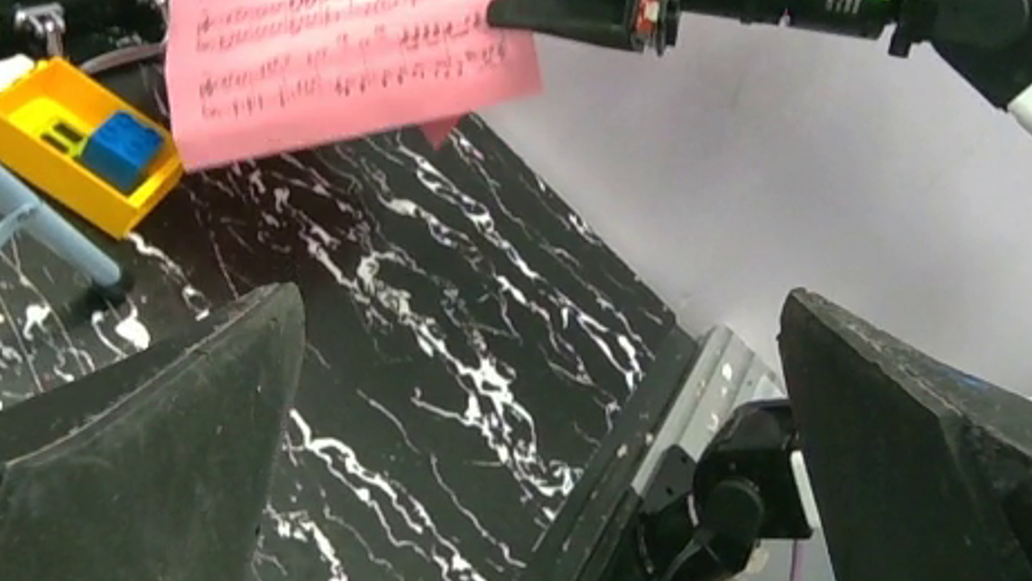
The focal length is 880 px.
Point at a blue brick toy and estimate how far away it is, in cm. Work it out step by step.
Location: (122, 149)
Edges: (101, 179), (138, 124)
Size in pixels = sqrt((138 - 101)**2 + (179 - 124)**2) = 66 px
Actual size ~ 3.7 cm
Distance = focal length * actual size / size in pixels = 880 * 3.7 / 66 = 49.3 cm
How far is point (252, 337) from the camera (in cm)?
12.7
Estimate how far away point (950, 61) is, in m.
0.415
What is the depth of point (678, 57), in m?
0.767
